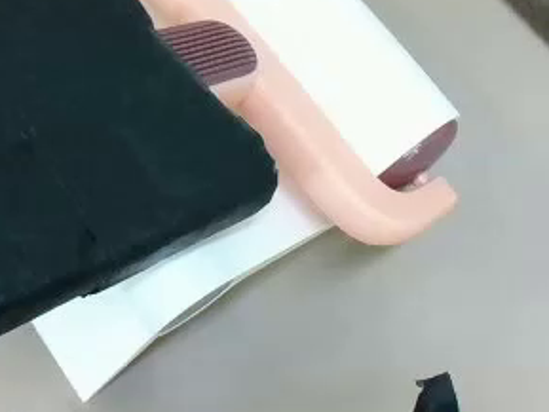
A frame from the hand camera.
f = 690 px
Q: Next: depth of the spot at (492, 209) minus depth of the spot at (175, 226). (in cm) A rough figure will do.
A: Around 11 cm deeper.
Q: Next: depth of the spot at (274, 276) minus depth of the spot at (137, 226). (in cm) A rough figure will do.
A: Around 11 cm deeper.
Q: Next: depth of the spot at (462, 92) minus depth of the spot at (318, 12). (in cm) A rough figure will do.
A: Around 5 cm deeper.
Q: how far away is the spot at (246, 297) from the camera in this shot
(in cm) A rough figure will do.
A: Estimated at 24 cm.
